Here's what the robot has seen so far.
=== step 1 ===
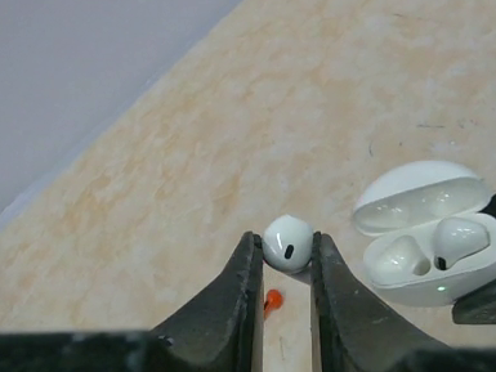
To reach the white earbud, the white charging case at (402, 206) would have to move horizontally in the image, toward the left.
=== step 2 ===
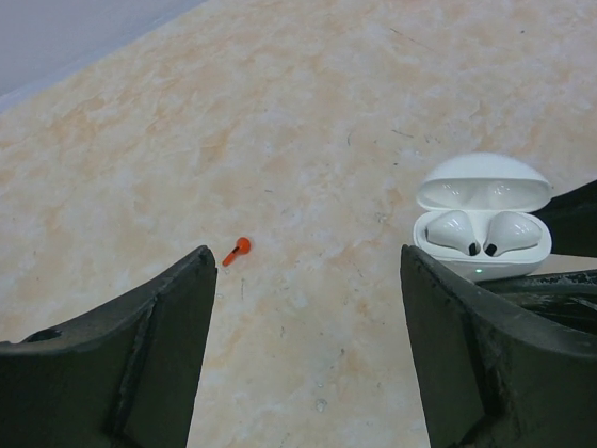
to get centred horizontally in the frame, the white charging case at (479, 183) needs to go left.
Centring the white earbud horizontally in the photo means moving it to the left.
